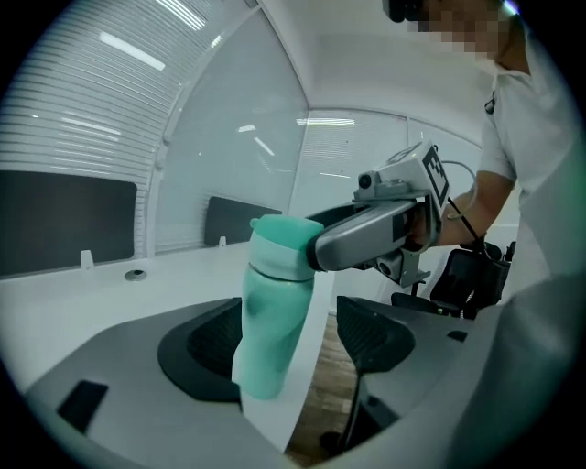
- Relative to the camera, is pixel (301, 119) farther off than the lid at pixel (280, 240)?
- Yep
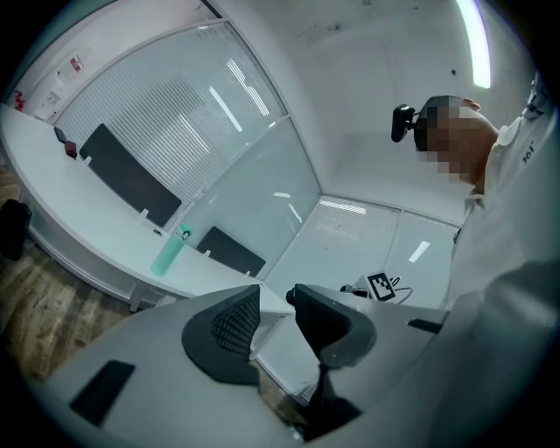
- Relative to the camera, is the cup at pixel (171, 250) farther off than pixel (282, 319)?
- Nope
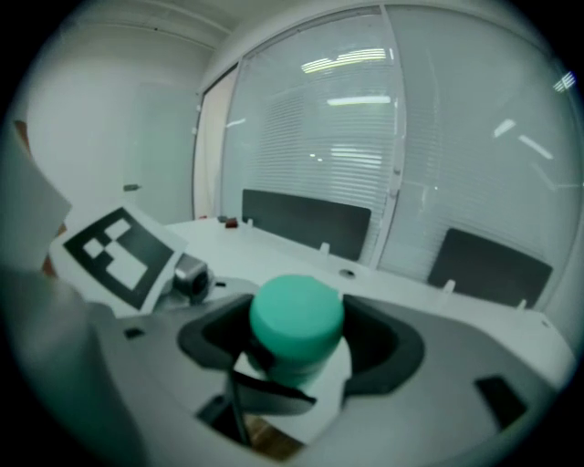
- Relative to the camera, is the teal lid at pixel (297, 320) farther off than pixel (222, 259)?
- Nope
